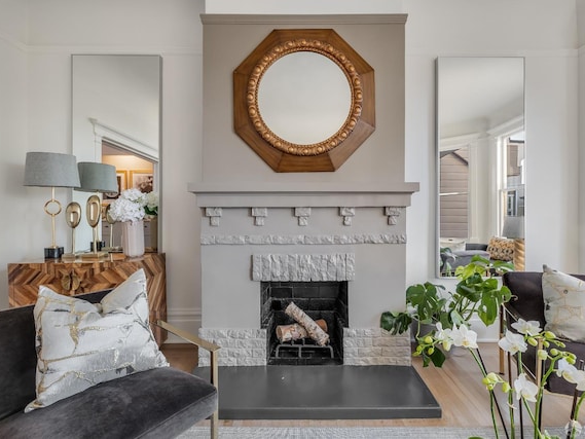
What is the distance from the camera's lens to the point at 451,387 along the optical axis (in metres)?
2.26

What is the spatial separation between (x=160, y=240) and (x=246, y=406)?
164 centimetres

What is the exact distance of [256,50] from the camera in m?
2.54

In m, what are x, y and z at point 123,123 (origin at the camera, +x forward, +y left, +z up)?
(3.00, 1.46, 0.83)

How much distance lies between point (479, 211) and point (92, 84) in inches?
141

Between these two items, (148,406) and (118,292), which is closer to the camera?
(148,406)

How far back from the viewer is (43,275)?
8.25 feet

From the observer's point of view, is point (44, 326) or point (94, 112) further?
point (94, 112)

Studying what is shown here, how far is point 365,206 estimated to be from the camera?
2430 millimetres

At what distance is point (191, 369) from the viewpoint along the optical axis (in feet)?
8.30

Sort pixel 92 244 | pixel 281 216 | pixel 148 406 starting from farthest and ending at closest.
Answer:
pixel 92 244 > pixel 281 216 > pixel 148 406

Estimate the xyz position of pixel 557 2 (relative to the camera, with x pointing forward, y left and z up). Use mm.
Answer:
(2874, -2316, 1892)

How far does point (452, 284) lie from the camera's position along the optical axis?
9.64 ft

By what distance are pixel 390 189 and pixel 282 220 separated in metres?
0.80

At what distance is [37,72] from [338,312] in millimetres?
3304

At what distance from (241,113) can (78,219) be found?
5.26 ft

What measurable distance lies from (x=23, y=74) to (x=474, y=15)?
3.95 m

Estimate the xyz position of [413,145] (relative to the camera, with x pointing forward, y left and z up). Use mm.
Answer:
(2962, -1076, 654)

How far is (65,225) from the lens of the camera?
120 inches

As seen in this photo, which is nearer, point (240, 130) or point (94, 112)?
point (240, 130)

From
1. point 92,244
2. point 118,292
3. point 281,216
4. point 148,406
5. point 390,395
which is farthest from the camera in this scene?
point 92,244

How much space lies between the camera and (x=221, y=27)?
254cm

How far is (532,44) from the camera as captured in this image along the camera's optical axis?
9.51 feet
